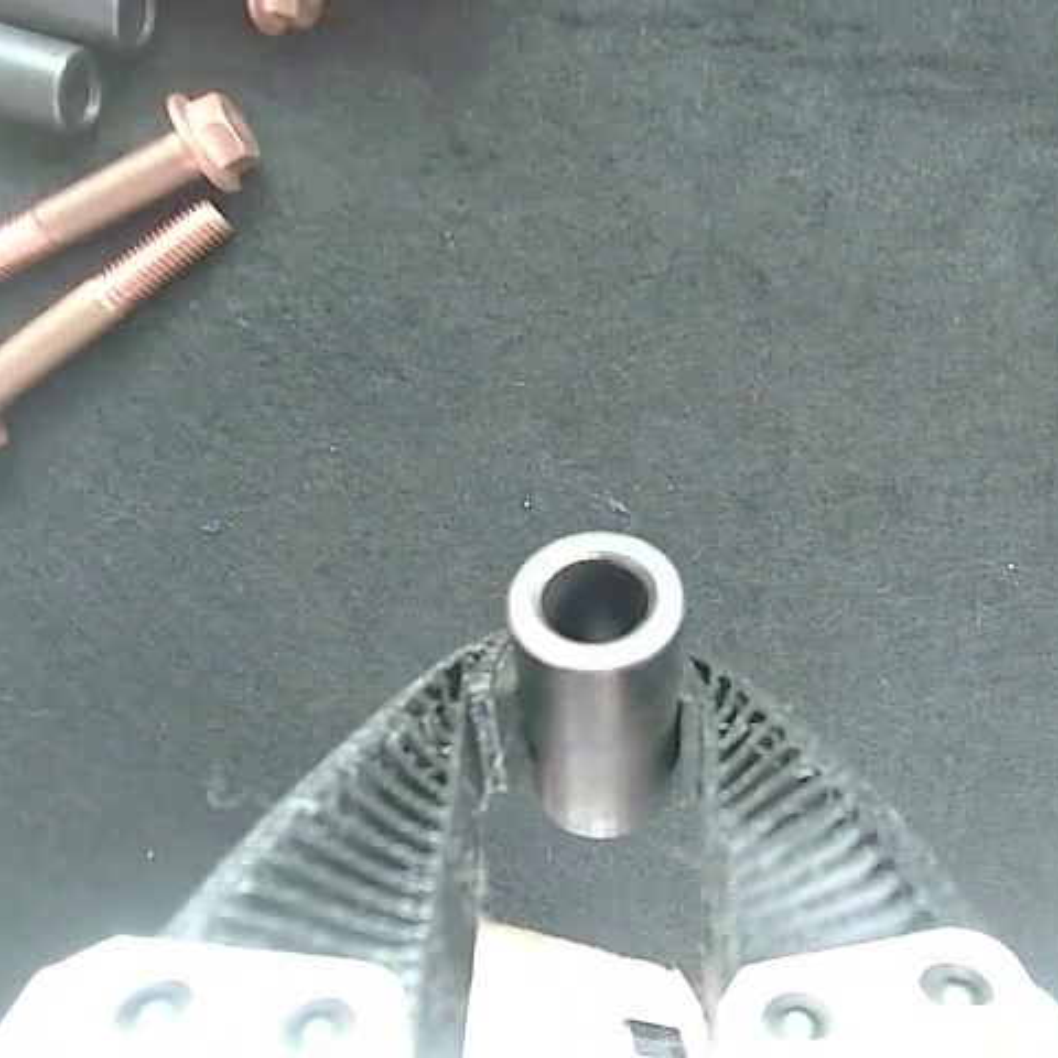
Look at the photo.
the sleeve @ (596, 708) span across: 0.7 inches
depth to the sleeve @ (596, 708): 4.3 inches
